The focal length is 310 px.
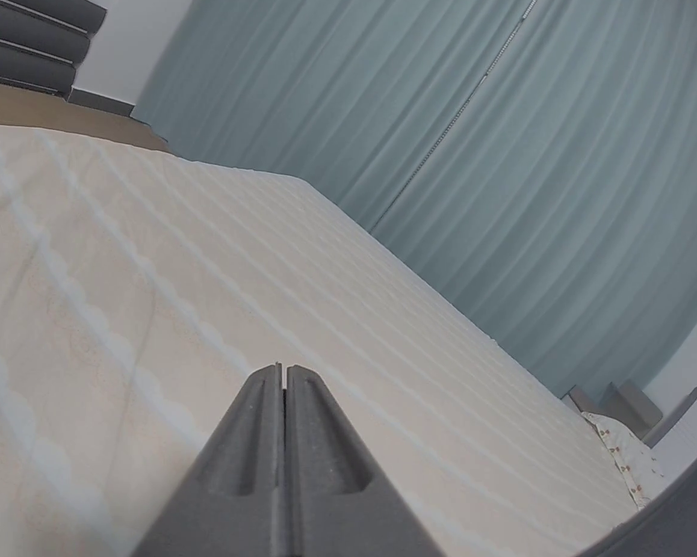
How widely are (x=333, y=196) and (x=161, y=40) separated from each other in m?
1.463

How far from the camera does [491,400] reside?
58.8cm

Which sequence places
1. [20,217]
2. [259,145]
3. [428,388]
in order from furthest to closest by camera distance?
[259,145] → [428,388] → [20,217]

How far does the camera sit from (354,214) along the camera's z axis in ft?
4.558

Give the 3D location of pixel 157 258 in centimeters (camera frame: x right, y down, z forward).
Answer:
(-17.7, -1.3, 25.8)

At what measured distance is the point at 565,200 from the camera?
1205 mm

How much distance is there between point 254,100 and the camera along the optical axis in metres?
1.365

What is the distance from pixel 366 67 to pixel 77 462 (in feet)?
5.066

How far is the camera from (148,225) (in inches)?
11.05

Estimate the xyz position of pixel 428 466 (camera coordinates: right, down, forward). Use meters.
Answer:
(0.086, 0.193, 0.307)

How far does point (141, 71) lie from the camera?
4.465ft

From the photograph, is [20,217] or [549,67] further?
[549,67]

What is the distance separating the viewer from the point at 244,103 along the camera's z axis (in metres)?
1.382

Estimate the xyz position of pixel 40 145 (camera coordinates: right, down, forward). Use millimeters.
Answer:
(-330, -130, 212)

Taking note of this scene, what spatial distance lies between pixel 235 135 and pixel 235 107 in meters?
0.155

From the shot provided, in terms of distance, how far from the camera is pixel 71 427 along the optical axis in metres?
0.116

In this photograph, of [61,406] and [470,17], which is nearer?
[61,406]

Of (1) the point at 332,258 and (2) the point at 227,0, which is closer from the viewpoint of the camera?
(1) the point at 332,258

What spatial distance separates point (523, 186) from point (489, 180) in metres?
0.150

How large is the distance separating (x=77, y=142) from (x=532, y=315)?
64.20 inches

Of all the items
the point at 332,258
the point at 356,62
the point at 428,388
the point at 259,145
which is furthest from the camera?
the point at 259,145

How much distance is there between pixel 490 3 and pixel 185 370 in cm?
169.3

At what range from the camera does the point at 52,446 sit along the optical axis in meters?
0.102
